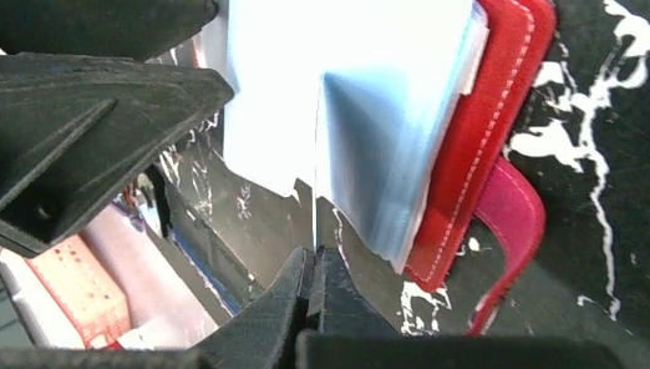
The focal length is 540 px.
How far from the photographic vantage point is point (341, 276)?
0.117m

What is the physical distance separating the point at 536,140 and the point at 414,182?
3.9cm

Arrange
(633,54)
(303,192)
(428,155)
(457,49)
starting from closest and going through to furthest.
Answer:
(633,54) < (457,49) < (428,155) < (303,192)

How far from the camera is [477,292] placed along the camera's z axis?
6.63 inches

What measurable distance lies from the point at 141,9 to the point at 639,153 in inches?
6.90

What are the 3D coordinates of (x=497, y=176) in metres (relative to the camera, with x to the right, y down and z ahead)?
(0.045, -0.002, 0.140)

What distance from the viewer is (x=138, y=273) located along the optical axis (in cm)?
62.4

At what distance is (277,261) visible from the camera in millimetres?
285

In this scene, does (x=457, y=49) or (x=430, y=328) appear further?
(x=430, y=328)

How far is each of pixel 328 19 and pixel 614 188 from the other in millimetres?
91

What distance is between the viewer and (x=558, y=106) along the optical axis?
0.121 metres

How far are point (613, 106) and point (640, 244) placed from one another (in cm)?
3.3

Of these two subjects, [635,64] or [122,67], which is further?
[122,67]

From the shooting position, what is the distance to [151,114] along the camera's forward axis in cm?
17.0

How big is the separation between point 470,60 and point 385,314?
0.123m

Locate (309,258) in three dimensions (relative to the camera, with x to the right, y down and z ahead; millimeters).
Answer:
(-4, 18, 131)

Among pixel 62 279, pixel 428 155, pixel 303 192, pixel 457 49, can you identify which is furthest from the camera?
pixel 62 279

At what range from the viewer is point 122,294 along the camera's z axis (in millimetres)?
786

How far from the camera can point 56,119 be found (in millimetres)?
161

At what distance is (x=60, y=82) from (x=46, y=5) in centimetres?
6.3

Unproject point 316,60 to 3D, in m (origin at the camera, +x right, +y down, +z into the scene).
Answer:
(-0.002, -0.039, 0.172)

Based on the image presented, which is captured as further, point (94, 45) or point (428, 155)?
point (94, 45)

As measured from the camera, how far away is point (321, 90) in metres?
0.176
